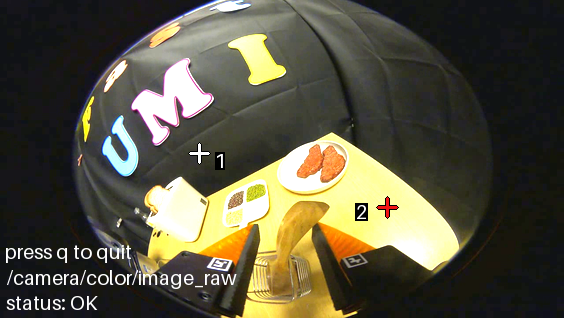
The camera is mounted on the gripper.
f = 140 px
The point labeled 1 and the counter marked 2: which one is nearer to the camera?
the counter marked 2

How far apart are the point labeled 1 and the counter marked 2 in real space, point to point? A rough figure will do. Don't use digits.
sixty-six centimetres

